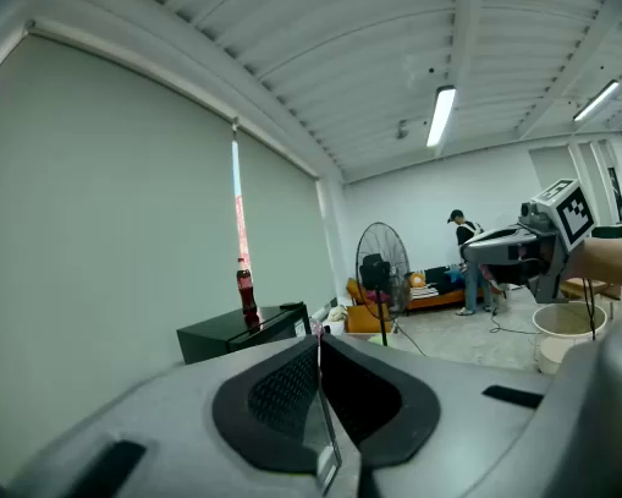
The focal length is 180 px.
- which farther the spot at (x=425, y=284) vs the spot at (x=462, y=113): The spot at (x=425, y=284)
- depth of the spot at (x=379, y=337): 188 centimetres
- 3D dist the spot at (x=450, y=264) to the spot at (x=425, y=284): 59 centimetres
- camera-to-spot at (x=402, y=189) distance: 330 centimetres
- camera proximity the spot at (x=450, y=264) vs the spot at (x=175, y=234): The spot at (x=175, y=234)
- depth to the spot at (x=187, y=144): 100 centimetres
